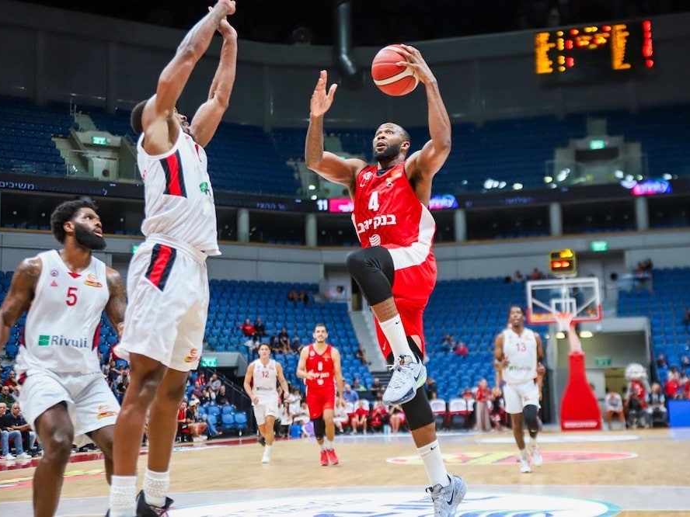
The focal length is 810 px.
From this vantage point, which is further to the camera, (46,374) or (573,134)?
(573,134)

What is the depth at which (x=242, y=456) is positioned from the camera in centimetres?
1444

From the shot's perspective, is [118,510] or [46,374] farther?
[46,374]

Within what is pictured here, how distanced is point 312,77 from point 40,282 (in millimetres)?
30176

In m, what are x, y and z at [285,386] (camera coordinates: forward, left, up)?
(13.61, 1.00, -2.15)

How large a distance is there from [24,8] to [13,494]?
24941 mm

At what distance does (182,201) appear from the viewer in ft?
14.7

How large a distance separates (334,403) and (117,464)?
8.85 metres

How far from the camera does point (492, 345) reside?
27250mm

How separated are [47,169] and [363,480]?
1939 centimetres

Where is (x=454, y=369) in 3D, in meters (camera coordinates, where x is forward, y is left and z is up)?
(26.42, -3.58, -3.63)

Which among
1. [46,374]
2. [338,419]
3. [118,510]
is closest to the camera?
[118,510]

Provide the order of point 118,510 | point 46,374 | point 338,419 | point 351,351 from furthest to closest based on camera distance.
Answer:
point 351,351, point 338,419, point 46,374, point 118,510

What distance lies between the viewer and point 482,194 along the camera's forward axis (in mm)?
29811

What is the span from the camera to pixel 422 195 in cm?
557

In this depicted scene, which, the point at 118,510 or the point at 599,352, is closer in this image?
the point at 118,510

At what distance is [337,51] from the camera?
110ft

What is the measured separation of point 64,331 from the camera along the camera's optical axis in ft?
16.3

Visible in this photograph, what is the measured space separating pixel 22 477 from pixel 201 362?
12150 millimetres

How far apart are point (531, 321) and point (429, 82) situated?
19.2m

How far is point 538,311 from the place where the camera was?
25286 millimetres

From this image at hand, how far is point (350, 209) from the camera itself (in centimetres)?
2919

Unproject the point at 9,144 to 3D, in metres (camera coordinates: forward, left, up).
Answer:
(26.65, 11.03, 3.74)
